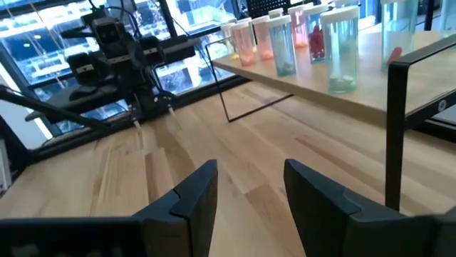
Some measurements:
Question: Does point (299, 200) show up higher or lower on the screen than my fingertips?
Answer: lower

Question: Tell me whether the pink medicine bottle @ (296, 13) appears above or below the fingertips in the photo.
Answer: above

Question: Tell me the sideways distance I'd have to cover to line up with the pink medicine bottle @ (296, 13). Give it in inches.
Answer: 3.4 inches to the right

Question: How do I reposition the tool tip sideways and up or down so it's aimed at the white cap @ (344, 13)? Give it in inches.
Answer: 2.8 inches to the right, 3.0 inches up

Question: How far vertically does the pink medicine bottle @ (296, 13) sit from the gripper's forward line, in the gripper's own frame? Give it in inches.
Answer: 3.8 inches up

